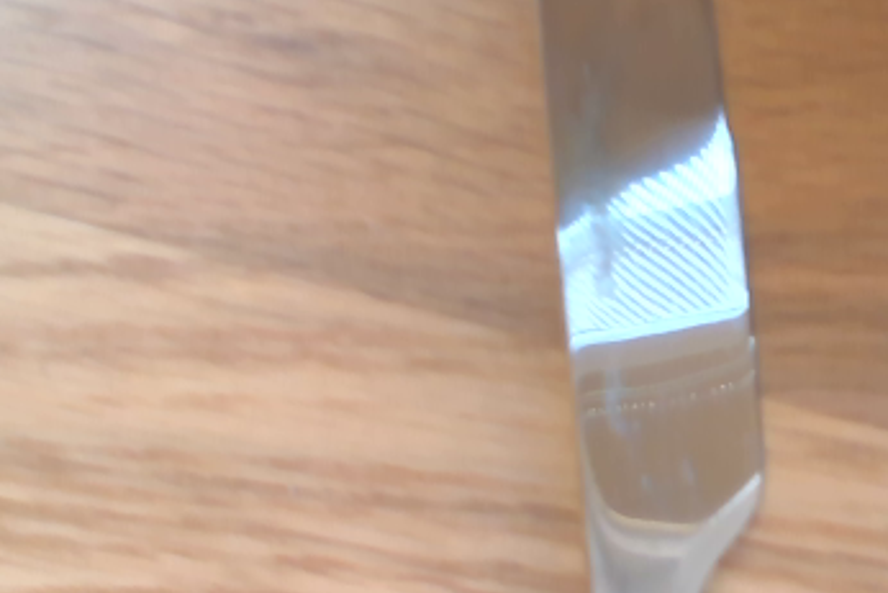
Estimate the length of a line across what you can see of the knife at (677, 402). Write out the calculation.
Physical span ≈ 1.7 cm
Opposite edges: (575, 409), (754, 397)
Span in pixels = √((754 - 575)² + (409 - 397)²) = 179 px
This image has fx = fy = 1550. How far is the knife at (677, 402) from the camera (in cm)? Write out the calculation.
Distance = focal length · physical span / span in pixels = 1550 · 1.7 / 179 = 14.7 cm
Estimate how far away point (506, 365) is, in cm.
14.5
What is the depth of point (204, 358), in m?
0.145
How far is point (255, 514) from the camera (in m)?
0.145
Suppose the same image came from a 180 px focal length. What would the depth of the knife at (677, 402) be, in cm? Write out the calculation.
Distance = focal length · physical span / span in pixels = 180 · 1.7 / 179 = 1.7 cm
